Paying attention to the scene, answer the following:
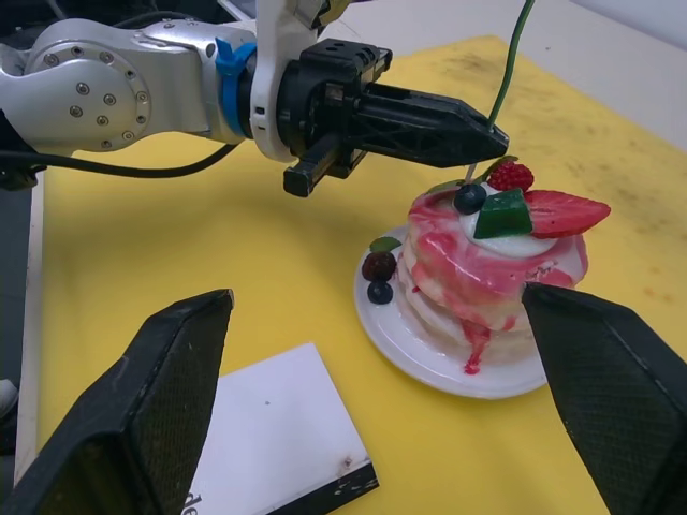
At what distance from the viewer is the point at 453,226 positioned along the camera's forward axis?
0.194m

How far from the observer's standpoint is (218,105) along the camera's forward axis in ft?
0.709

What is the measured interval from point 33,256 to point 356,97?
24.0cm

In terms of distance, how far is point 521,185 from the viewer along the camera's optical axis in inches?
7.54

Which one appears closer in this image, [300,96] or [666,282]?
[300,96]

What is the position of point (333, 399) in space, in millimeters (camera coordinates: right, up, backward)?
(-5, -71, -203)

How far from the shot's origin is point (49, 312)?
0.245m

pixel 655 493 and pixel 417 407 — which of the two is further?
pixel 417 407

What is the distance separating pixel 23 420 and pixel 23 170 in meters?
0.128

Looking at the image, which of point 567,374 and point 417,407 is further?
point 417,407

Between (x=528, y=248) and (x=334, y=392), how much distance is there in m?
0.113

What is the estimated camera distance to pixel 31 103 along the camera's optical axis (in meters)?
0.195

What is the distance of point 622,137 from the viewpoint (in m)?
0.379

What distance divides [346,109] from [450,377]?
140 mm

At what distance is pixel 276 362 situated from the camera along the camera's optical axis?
215 millimetres

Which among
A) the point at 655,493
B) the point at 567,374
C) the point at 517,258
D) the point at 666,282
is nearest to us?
the point at 655,493

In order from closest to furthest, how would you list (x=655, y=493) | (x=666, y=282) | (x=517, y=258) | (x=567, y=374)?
(x=655, y=493)
(x=567, y=374)
(x=517, y=258)
(x=666, y=282)

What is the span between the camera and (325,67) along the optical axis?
18.9 centimetres

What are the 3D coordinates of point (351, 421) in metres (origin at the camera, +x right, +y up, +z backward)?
(0.004, -0.079, -0.196)

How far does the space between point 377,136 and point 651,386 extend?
160mm

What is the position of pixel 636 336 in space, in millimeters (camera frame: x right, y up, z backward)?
(49, -14, -69)

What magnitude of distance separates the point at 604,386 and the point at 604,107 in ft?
1.453

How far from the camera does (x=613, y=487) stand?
69 millimetres
